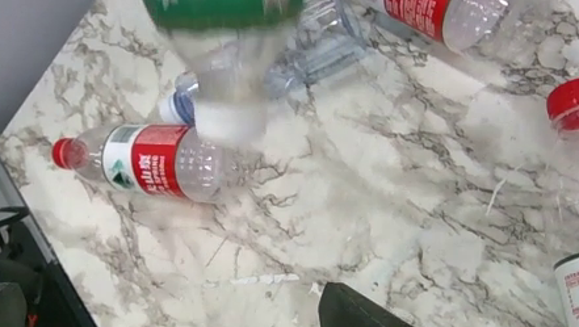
So how far is pixel (133, 152) from pixel (84, 214) (cm)? Return JSON. -> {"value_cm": 14.3}
Tell me the distance from the camera to pixel (521, 55). [cm] Return JSON. -> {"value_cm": 41.5}
Which lies at a shorter distance from the camera: pixel (58, 271) or pixel (133, 152)? Return JSON. -> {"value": "pixel (133, 152)"}
